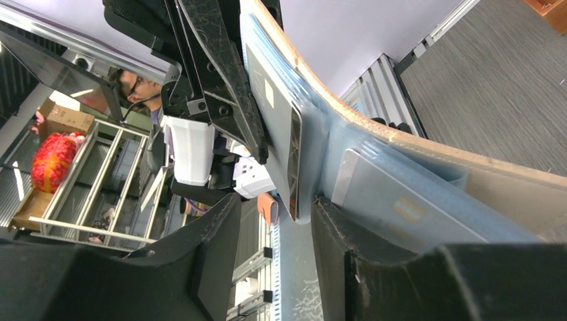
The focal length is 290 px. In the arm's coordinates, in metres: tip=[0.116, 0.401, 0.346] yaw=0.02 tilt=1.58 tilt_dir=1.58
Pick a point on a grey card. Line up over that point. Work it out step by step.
Grey card: pixel (274, 113)
Where the gripper would land: (282, 201)
Error right in the image ≈ 0.038 m (measured in the arm's xy plane; from this camera angle, the point appears left of the landing spot)
Error up in the image ≈ 0.013 m
Image right, in the arm's axes = (cos(yaw), sin(yaw)) = (cos(0.02), sin(0.02)) = (1.000, 0.020)
Image up, in the arm's axes = (-sin(yaw), cos(yaw)) = (-0.020, 1.000)
Move = error right × image right + error up × image up = 0.038 × (1.000, 0.020) + 0.013 × (-0.020, 1.000) = (0.038, 0.014) m
New position = tip + move = (0.116, 0.401) + (0.038, 0.014) = (0.154, 0.415) m
Distance to move = √(0.038² + 0.014²) = 0.040 m
Lined up already (within 0.02 m)? 0.040 ≥ 0.02, so no
